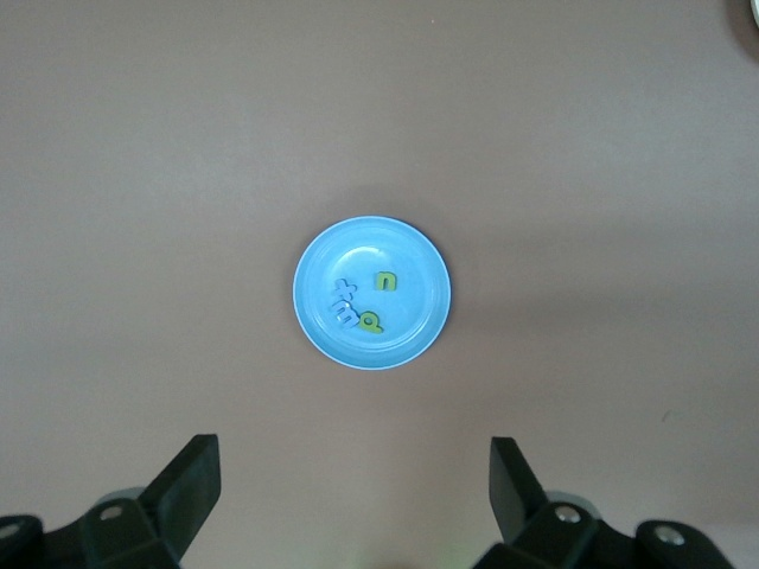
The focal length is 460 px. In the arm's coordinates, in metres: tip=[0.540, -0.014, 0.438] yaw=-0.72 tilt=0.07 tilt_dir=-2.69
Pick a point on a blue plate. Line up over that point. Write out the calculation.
Blue plate: at (372, 283)
Where the gripper would land: (385, 285)
Offset right in the picture ~ -0.016 m
Offset up in the picture ~ 0.001 m
Picture right, in the arm's axes = (cos(yaw), sin(yaw)) = (cos(-0.72), sin(-0.72)) = (0.752, -0.659)
Picture up, in the arm's axes = (-sin(yaw), cos(yaw)) = (0.659, 0.752)
Move = offset right * picture right + offset up * picture up = -0.016 * (0.752, -0.659) + 0.001 * (0.659, 0.752) = (-0.011, 0.011) m
Goal = tip + move = (0.540, -0.014) + (-0.011, 0.011) = (0.529, -0.003) m
Length of the move = sqrt((-0.011)**2 + 0.011**2) = 0.016 m
Lined up before moving (within 0.02 m)? 0.016 < 0.02, so yes
